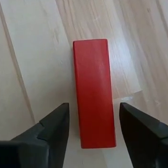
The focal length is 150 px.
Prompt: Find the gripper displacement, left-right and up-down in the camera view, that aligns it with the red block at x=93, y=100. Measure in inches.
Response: right: 0.0 inches, up: 0.3 inches

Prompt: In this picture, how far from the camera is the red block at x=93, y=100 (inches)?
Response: approx. 4.1 inches

